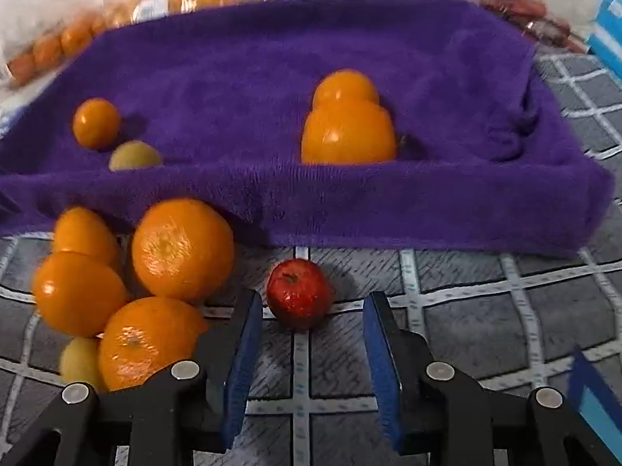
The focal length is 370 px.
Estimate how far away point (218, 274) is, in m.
0.127
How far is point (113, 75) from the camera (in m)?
0.259
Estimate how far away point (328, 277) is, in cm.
14.2
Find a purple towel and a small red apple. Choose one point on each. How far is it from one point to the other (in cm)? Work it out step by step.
Purple towel: pixel (489, 171), depth ≈ 12.3 cm
Small red apple: pixel (297, 290), depth ≈ 12.1 cm
Offset in the image plane ≈ 8.1 cm
Depth offset = 12.3 - 12.1 = 0.2 cm
Total distance = sqrt(offset in the image plane^2 + depth offset^2) = sqrt(8.1^2 + 0.2^2) = 8.1 cm
